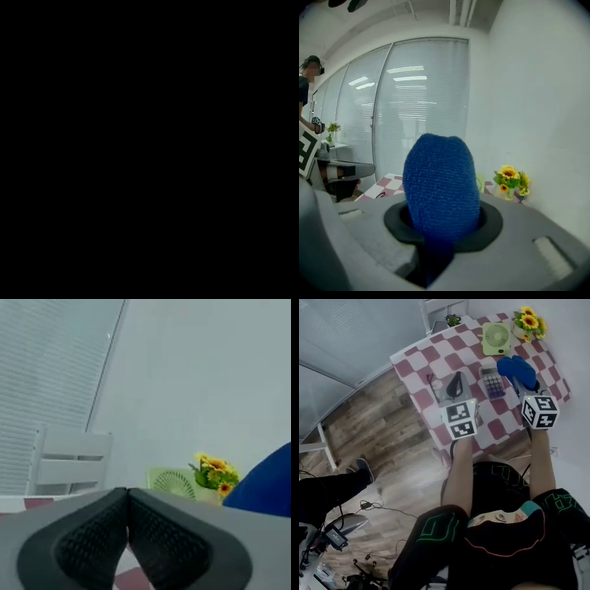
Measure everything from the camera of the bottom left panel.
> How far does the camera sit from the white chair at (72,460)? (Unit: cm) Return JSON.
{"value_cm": 80.2}
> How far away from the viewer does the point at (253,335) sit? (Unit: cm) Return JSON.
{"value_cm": 58.9}
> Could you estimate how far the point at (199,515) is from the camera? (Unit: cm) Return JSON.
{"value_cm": 8.5}
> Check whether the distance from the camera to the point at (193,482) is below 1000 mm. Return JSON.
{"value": true}
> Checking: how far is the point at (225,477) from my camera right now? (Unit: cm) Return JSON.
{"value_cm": 51.7}
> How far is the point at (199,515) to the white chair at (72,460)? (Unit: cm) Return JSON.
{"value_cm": 79.3}
